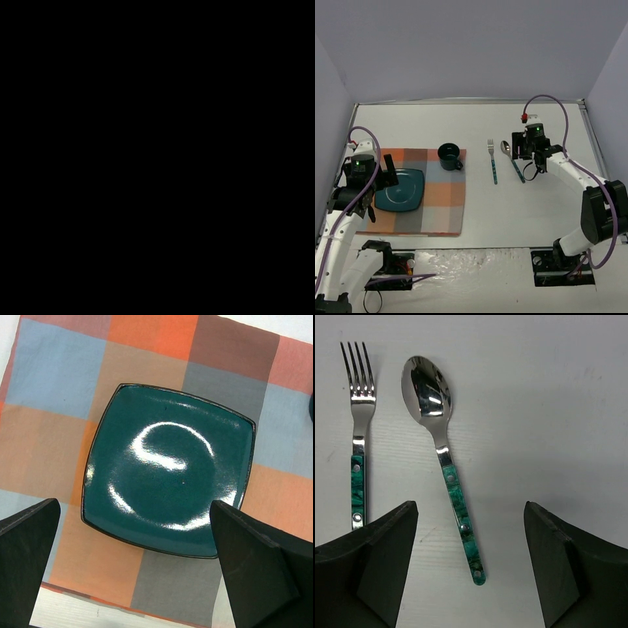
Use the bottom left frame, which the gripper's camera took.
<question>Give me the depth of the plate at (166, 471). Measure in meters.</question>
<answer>The plate at (166, 471) sits 0.294 m from the camera.</answer>
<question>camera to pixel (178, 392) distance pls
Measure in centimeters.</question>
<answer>The camera sees pixel (178, 392) at a depth of 29.8 cm.</answer>
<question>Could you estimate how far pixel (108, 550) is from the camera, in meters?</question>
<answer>In camera coordinates, pixel (108, 550) has a depth of 0.302 m.</answer>
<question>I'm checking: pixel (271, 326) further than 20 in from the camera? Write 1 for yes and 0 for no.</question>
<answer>0</answer>
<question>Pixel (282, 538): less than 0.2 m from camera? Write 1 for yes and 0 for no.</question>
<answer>1</answer>
